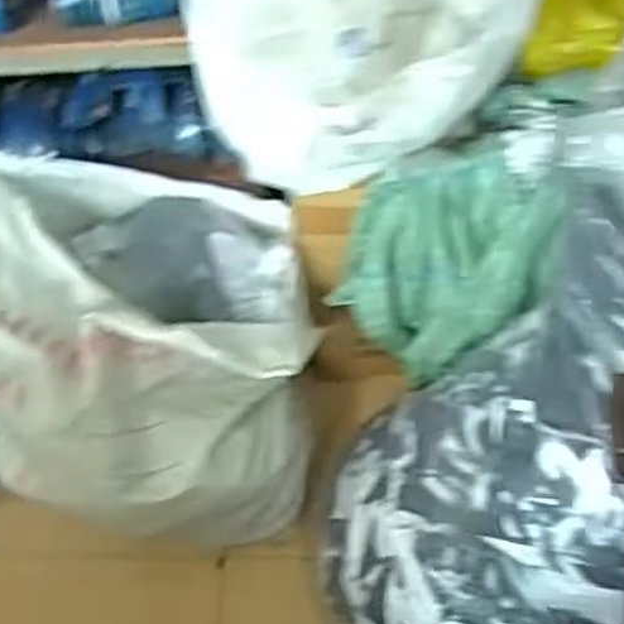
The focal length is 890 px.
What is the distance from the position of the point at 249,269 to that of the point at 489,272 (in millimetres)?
388

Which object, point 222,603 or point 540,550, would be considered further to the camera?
point 222,603

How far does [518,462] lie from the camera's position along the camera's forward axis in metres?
1.11

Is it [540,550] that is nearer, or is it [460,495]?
[540,550]

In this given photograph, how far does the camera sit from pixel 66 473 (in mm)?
1467

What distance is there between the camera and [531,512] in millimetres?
1096

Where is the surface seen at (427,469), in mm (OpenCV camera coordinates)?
(167, 227, 1278)

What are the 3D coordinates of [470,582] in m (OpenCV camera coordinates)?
(0.213, 0.365, 1.191)

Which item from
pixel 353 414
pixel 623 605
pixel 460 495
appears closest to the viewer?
pixel 623 605

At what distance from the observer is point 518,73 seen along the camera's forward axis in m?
1.41

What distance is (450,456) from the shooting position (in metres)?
1.24

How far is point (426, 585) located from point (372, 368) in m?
0.61

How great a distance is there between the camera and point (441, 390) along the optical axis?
132.3 cm

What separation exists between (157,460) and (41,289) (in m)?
0.35

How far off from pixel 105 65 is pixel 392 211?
571mm

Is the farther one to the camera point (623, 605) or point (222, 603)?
point (222, 603)

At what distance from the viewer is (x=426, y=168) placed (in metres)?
1.30

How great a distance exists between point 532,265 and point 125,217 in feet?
2.40

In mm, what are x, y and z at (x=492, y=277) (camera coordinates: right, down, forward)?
(275, -53, 1362)

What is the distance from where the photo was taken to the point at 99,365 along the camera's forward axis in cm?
139.7

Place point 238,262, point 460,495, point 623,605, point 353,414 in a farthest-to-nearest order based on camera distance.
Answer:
point 353,414 > point 238,262 > point 460,495 > point 623,605

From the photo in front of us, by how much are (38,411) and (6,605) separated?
41.7 centimetres

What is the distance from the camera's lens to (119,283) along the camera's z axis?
162.5 centimetres
